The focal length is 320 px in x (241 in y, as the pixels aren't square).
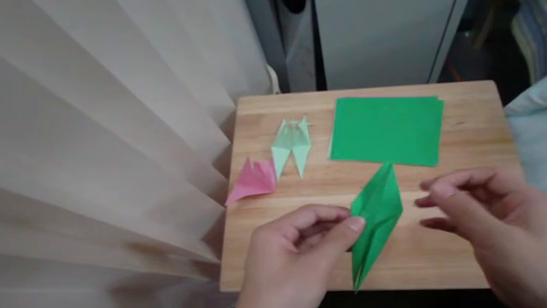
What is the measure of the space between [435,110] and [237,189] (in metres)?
0.32

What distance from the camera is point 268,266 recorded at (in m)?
0.19

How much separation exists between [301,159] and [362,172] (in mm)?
91

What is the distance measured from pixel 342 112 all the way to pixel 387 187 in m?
0.33

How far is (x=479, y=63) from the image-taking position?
1.16 m

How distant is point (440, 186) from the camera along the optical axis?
0.20 meters

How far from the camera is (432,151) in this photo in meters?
0.44

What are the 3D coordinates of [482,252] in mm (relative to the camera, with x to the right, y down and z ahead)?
(126, 76, 168)

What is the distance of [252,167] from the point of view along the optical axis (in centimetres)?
44.1

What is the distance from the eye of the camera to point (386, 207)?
21.5cm

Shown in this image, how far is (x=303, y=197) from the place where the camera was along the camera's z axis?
0.43 metres

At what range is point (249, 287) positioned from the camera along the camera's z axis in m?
0.19

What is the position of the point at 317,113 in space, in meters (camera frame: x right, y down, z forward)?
(0.072, -0.081, 0.542)

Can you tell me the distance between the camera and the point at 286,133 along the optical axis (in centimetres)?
50.1

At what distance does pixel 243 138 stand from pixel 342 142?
153 millimetres

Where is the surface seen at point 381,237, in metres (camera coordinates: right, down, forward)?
(0.077, 0.077, 0.214)
